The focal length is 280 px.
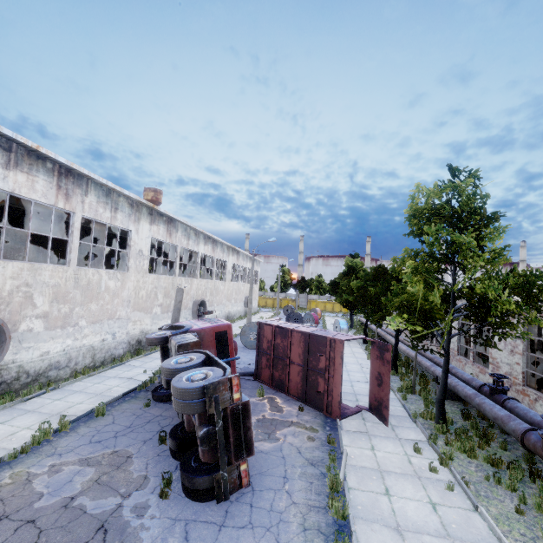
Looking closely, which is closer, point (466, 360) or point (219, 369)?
point (219, 369)

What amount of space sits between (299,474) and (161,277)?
1688cm

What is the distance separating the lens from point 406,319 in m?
10.8

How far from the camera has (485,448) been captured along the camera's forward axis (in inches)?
364

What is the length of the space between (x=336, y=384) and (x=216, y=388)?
6.08 m

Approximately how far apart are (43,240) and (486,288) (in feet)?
115

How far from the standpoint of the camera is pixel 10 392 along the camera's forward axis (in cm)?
1050

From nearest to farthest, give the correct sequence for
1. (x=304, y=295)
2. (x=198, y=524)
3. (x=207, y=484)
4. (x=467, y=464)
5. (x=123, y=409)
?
(x=198, y=524) < (x=207, y=484) < (x=467, y=464) < (x=123, y=409) < (x=304, y=295)

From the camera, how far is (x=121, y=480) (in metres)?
6.80

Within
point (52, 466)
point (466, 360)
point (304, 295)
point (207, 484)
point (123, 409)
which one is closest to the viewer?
point (207, 484)

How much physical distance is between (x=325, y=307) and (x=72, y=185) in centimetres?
5728

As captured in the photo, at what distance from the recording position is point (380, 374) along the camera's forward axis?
10925 mm

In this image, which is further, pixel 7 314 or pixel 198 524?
pixel 7 314

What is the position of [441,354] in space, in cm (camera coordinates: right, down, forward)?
(616, 302, 1004)

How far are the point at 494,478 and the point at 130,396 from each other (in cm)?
1285

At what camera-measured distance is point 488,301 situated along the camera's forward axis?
953 cm

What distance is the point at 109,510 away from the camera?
19.4 feet

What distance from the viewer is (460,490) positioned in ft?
23.7

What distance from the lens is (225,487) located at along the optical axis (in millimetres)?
6068

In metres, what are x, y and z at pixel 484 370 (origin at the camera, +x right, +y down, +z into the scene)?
(12.21, 5.72, 15.86)

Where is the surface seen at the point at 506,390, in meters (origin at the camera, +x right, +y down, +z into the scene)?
(9.37, 4.78, 11.04)

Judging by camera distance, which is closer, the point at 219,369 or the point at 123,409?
the point at 219,369

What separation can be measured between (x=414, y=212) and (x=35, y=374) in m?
17.1
